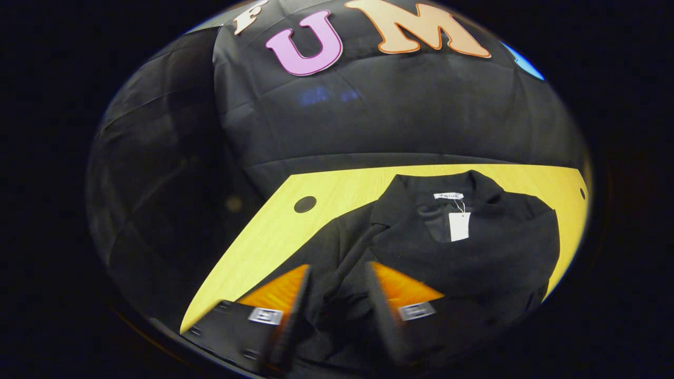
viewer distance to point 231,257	0.27 m
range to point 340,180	0.37 m
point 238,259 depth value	0.26 m
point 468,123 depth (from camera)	0.33 m
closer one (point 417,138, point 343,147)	point 417,138
